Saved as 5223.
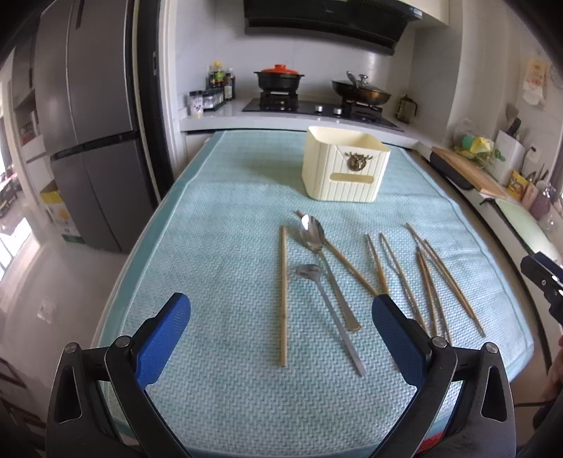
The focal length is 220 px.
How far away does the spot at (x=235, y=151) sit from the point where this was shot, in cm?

61.7

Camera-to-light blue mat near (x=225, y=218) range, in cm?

38.5

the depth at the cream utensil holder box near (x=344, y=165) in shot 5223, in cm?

38.6

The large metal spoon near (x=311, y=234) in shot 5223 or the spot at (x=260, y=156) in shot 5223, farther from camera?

spot at (x=260, y=156) in shot 5223

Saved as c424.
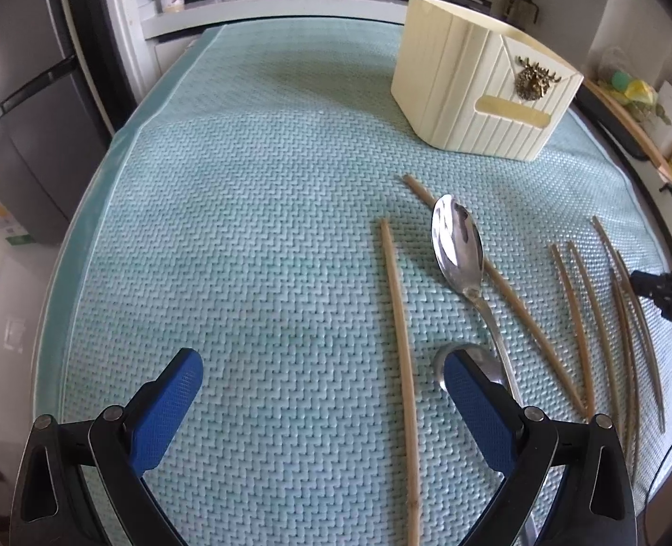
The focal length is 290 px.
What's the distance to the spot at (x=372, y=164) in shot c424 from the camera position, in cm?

21.7

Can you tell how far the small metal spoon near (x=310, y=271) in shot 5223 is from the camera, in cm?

29.0

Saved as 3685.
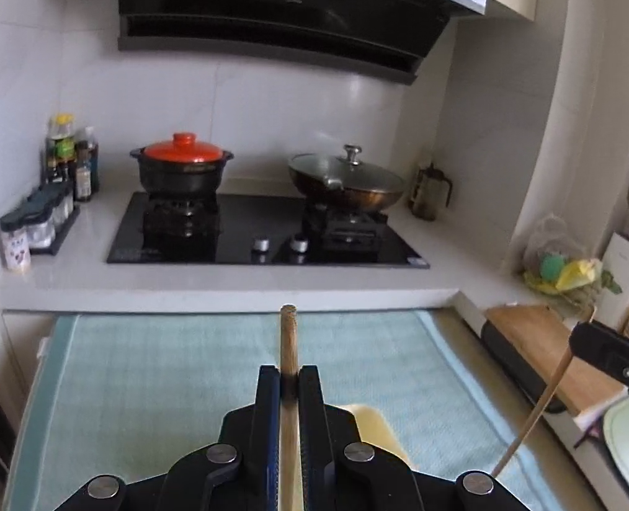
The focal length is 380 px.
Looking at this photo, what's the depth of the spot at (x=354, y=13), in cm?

88.7

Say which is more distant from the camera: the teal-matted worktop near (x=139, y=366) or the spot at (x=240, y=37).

spot at (x=240, y=37)

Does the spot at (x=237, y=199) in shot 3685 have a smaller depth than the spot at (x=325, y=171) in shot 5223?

No

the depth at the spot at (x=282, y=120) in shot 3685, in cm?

115.0

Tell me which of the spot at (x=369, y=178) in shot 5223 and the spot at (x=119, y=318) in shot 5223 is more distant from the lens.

spot at (x=369, y=178) in shot 5223

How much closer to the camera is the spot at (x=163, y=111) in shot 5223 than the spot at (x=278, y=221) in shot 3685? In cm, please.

38.3

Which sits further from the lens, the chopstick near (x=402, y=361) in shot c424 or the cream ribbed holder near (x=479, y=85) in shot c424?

cream ribbed holder

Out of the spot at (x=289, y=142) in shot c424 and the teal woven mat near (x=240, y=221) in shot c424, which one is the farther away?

spot at (x=289, y=142) in shot c424

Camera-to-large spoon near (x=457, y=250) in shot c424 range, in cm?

16.7

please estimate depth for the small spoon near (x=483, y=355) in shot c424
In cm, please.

15.2

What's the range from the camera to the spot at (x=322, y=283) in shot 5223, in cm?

29.4

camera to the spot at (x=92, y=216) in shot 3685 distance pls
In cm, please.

86.7

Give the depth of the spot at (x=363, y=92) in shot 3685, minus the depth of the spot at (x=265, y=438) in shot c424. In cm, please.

105.3

